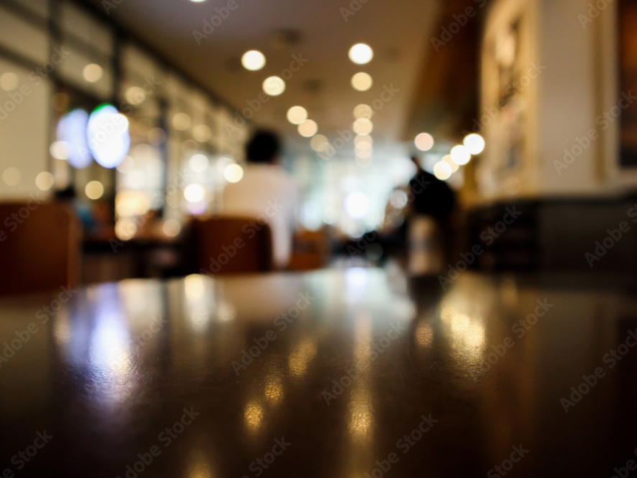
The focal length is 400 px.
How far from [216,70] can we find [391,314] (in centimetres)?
689

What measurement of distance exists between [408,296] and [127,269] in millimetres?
3275

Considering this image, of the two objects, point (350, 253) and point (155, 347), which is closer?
point (155, 347)

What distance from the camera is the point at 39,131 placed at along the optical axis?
12.9ft

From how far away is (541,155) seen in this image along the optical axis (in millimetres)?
3322

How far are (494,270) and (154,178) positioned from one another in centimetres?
513

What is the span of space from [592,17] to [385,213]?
3393 millimetres

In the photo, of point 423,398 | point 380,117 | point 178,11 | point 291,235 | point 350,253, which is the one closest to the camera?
point 423,398

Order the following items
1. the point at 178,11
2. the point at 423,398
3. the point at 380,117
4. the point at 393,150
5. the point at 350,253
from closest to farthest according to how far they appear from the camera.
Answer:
1. the point at 423,398
2. the point at 178,11
3. the point at 350,253
4. the point at 380,117
5. the point at 393,150

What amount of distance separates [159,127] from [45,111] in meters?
2.18

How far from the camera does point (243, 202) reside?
2.91m

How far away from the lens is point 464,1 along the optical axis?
14.9ft

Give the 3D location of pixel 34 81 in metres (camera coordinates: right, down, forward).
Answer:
(-2.79, -1.55, 3.88)

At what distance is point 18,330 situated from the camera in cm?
45

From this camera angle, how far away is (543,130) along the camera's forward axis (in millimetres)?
3298

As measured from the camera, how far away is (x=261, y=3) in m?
4.27

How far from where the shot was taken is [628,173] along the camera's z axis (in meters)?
3.15

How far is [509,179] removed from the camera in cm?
397

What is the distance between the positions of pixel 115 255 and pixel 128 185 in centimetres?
324

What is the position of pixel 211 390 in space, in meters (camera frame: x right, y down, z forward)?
(-0.07, 0.09, 0.25)

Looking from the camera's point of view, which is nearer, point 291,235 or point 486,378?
point 486,378

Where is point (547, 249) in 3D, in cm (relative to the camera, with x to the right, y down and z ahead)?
(180, 9, 323)

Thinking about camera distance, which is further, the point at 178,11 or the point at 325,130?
the point at 325,130
